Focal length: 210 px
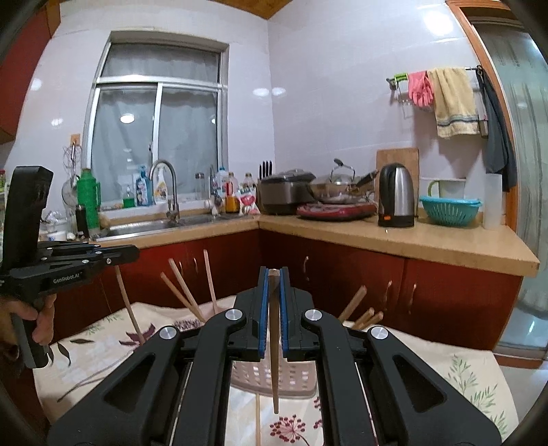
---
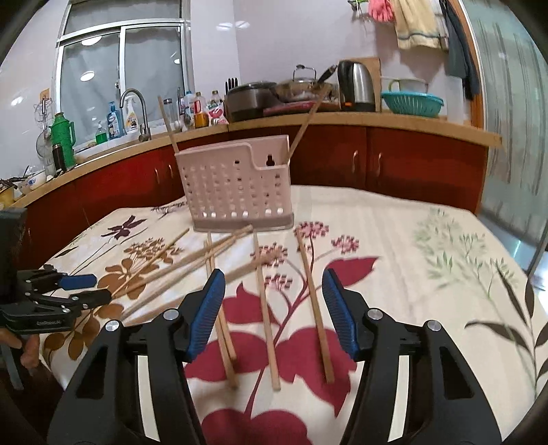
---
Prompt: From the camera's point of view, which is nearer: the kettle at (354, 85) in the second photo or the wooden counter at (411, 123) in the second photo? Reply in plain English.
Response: Of the wooden counter at (411, 123) in the second photo and the kettle at (354, 85) in the second photo, the one nearer the lens is the wooden counter.

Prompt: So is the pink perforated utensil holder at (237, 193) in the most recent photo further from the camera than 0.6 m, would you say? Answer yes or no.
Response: No.

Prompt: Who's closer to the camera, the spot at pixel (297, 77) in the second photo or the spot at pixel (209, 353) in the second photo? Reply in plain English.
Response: For the spot at pixel (297, 77) in the second photo versus the spot at pixel (209, 353) in the second photo, closer to the camera is the spot at pixel (209, 353) in the second photo.

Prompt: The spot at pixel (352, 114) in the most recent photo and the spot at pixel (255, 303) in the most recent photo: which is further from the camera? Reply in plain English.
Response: Checking the spot at pixel (352, 114) in the most recent photo against the spot at pixel (255, 303) in the most recent photo, the farther from the camera turns out to be the spot at pixel (352, 114) in the most recent photo.

